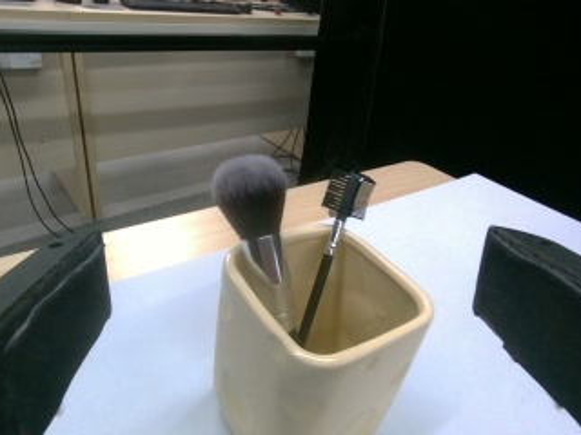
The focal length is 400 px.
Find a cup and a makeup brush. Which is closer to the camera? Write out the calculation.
Cup: at (293, 390), depth ≈ 15.5 cm
Makeup brush: at (247, 176), depth ≈ 17.5 cm
Comparison: 15.5 < 17.5
Closer to the camera: cup
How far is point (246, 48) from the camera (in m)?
1.081
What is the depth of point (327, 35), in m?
1.264
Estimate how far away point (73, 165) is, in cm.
135.7
